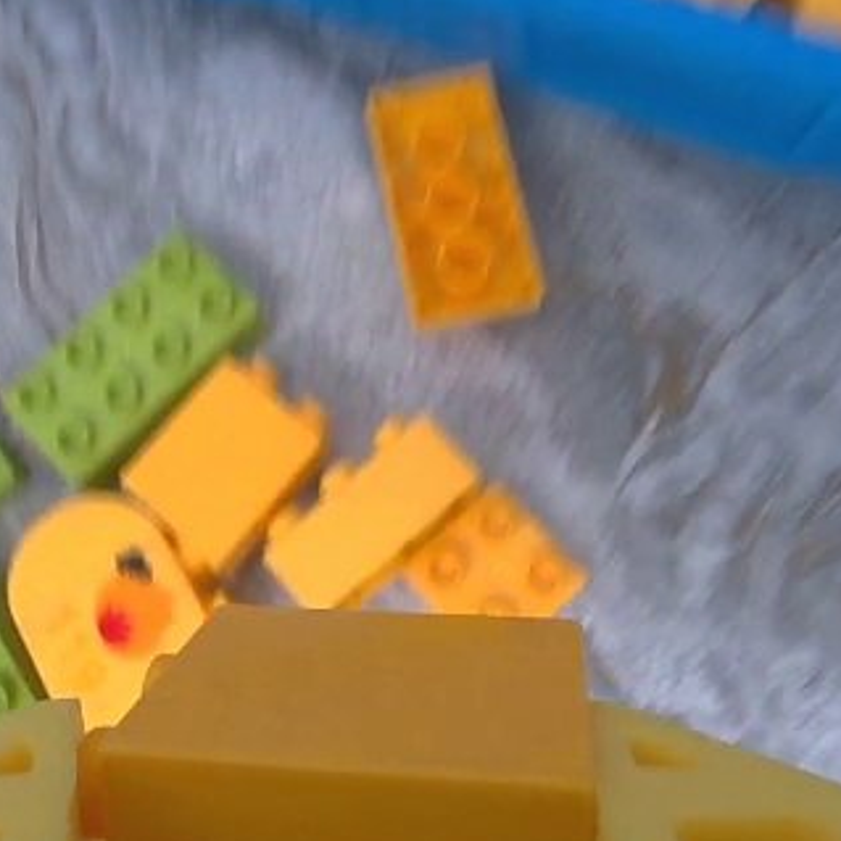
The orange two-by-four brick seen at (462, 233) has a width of 0.032m.
